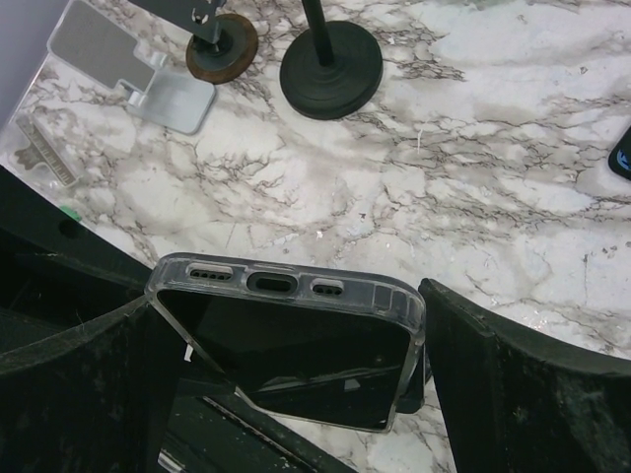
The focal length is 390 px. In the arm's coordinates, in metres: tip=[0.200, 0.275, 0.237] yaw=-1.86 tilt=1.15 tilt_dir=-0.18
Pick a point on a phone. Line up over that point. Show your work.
Phone: at (320, 345)
Where the gripper would land: (303, 289)
Offset right in the image ≈ 0.015 m
Offset up in the image ≈ -0.021 m
Image right, in the arm's axes = (cos(yaw), sin(yaw)) = (cos(-1.86), sin(-1.86)) = (-0.285, -0.958)
Image up, in the arm's axes = (-sin(yaw), cos(yaw)) = (0.958, -0.285)
Move = offset right × image right + offset up × image up = 0.015 × (-0.285, -0.958) + (-0.021) × (0.958, -0.285) = (-0.024, -0.008) m
Goal = tip + move = (0.200, 0.275) + (-0.024, -0.008) = (0.176, 0.267) m
Length of the move = √((-0.024)² + (-0.008)²) = 0.025 m
Lined up before the move (within 0.02 m)? 0.025 ≥ 0.02, so no
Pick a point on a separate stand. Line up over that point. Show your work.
Separate stand: at (331, 68)
Where the gripper would land: (303, 289)
Offset right in the image ≈ -0.026 m, ignoring height (the point only appears right of the landing spot because of the viewpoint)
Offset up in the image ≈ 0.256 m
Image right, in the arm's axes = (cos(yaw), sin(yaw)) = (cos(-1.86), sin(-1.86)) = (-0.285, -0.958)
Image up, in the arm's axes = (-sin(yaw), cos(yaw)) = (0.958, -0.285)
Move = offset right × image right + offset up × image up = -0.026 × (-0.285, -0.958) + 0.256 × (0.958, -0.285) = (0.253, -0.048) m
Goal = tip + move = (0.200, 0.275) + (0.253, -0.048) = (0.453, 0.227) m
Length of the move = √(0.253² + (-0.048)²) = 0.258 m
Lined up before the move (within 0.02 m)? 0.258 ≥ 0.02, so no
